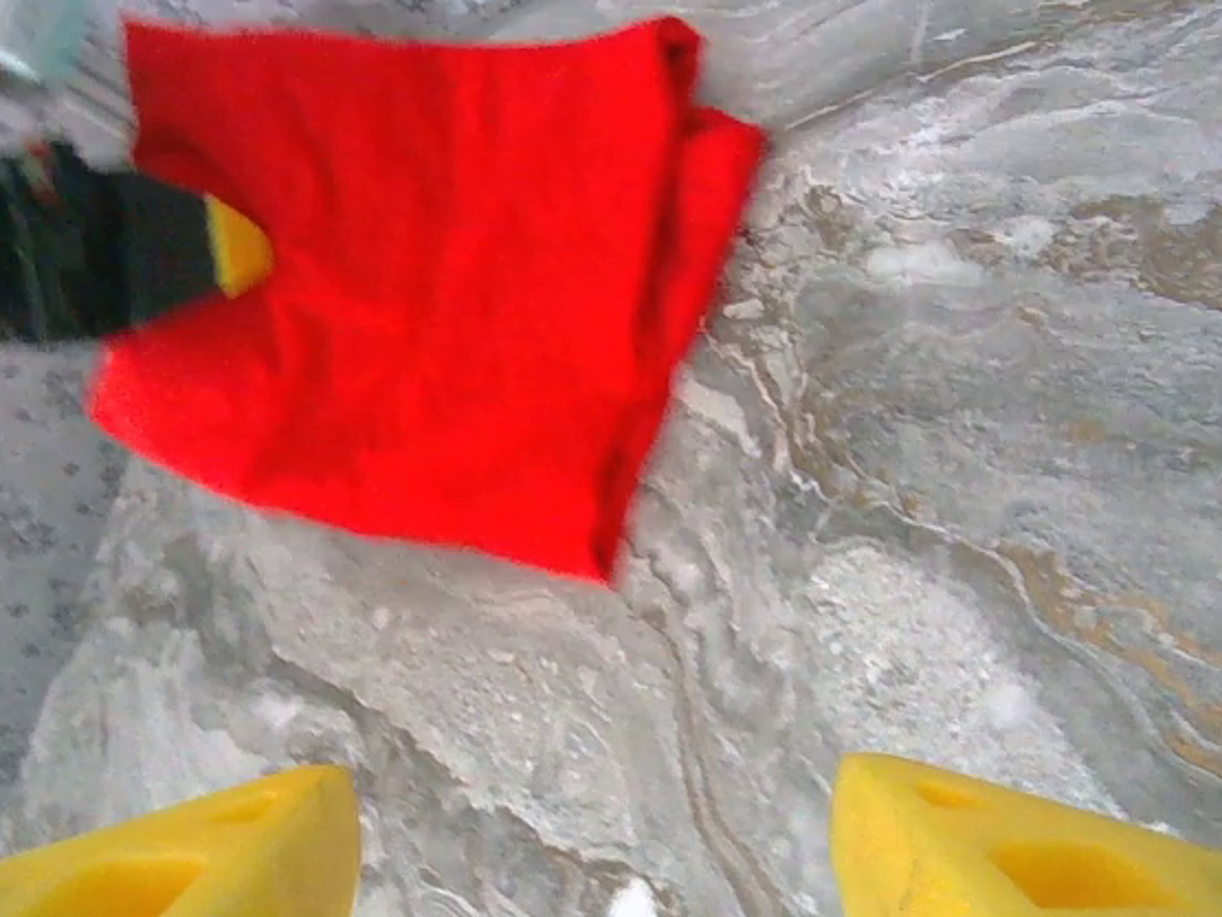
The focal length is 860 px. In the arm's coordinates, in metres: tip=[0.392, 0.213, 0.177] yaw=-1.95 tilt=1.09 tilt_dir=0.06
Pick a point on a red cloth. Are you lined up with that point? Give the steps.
Red cloth: at (502, 223)
Where the gripper would land if lowered vertically: (1017, 859)
Gap right in the image ≈ -0.132 m
Gap up in the image ≈ 0.248 m
Image right, in the arm's axes = (cos(yaw), sin(yaw)) = (cos(-1.95), sin(-1.95)) = (-0.370, -0.929)
Image up, in the arm's axes = (-sin(yaw), cos(yaw)) = (0.929, -0.370)
Move = gap right × image right + gap up × image up = -0.132 × (-0.370, -0.929) + 0.248 × (0.929, -0.370) = (0.279, 0.031) m
New position = tip + move = (0.392, 0.213) + (0.279, 0.031) = (0.671, 0.244) m
Length of the move = √(0.279² + 0.031²) = 0.281 m
Lined up (within 0.02 m)? 0.281 ≥ 0.02, so no
